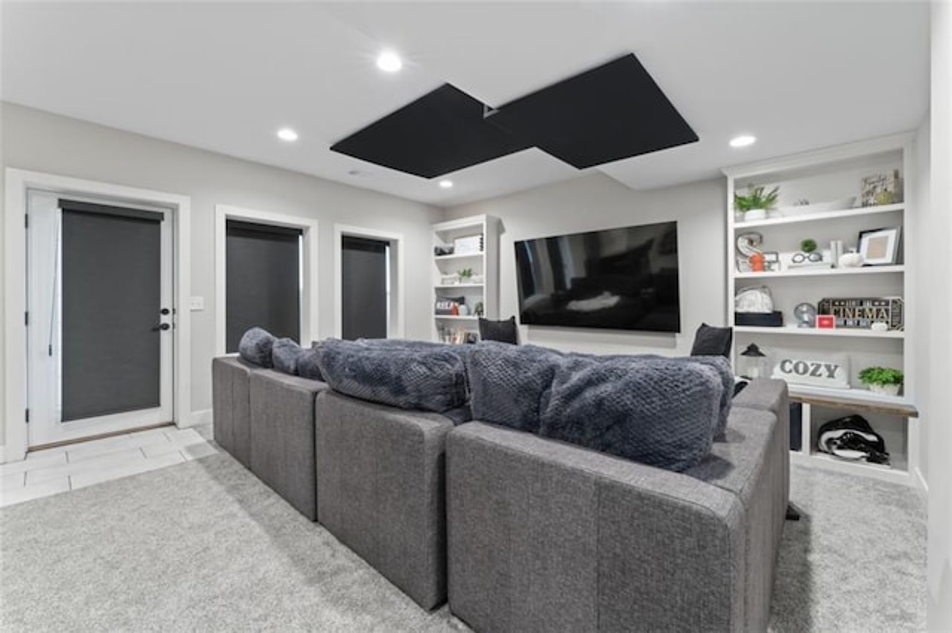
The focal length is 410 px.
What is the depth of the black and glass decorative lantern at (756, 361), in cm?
340.2
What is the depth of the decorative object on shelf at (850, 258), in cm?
296.3
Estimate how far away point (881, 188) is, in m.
2.921
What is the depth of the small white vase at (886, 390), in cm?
286.7
